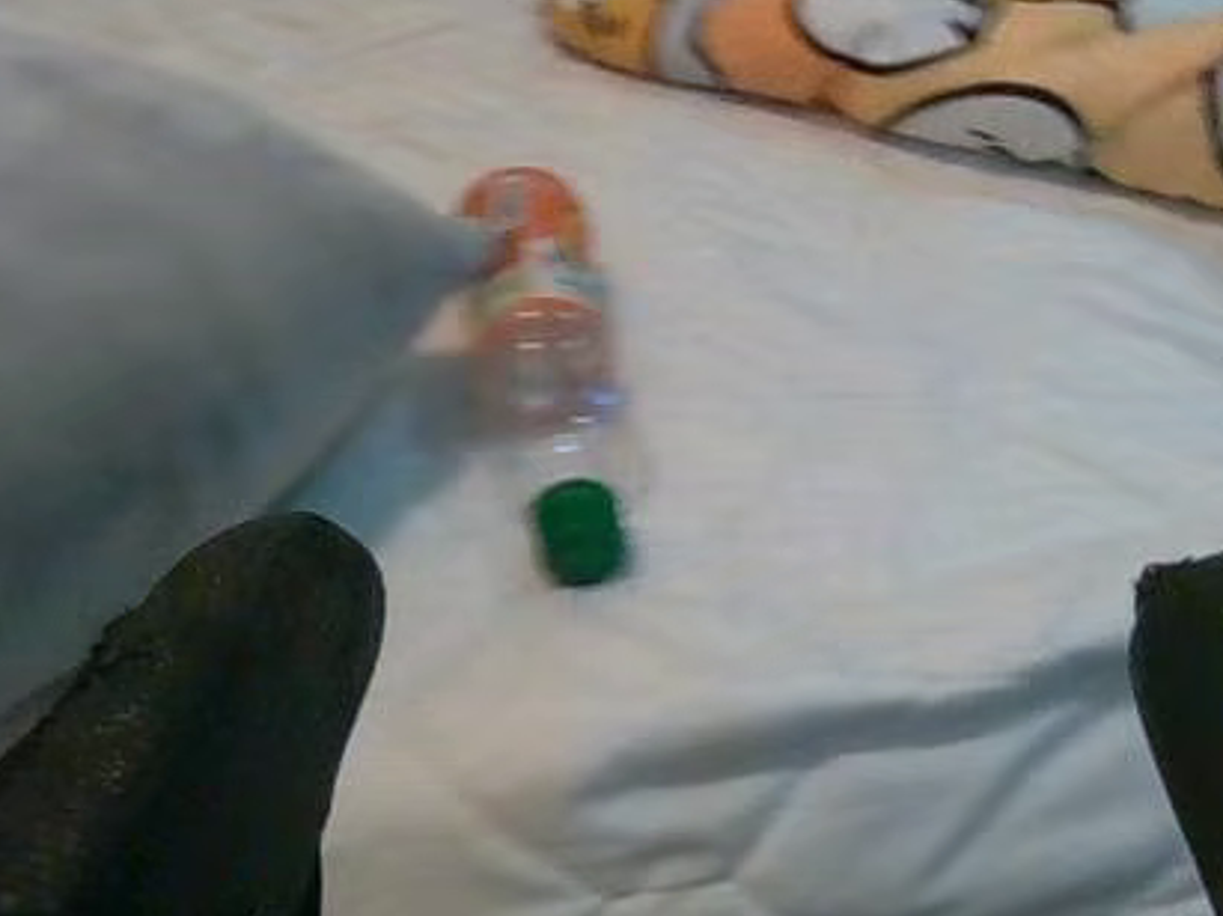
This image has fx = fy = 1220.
<question>From the camera, how far is the pillow seen at (43, 307), in cm? A rough figure will do. Number only.</question>
<answer>31</answer>
<question>narrower than 10 centimeters, the bottle? Return a boolean.</question>
<answer>True</answer>
<question>Tell me the distance from the viewpoint to the green cap. Use cm. A rough figure will do. Number only.</question>
<answer>39</answer>
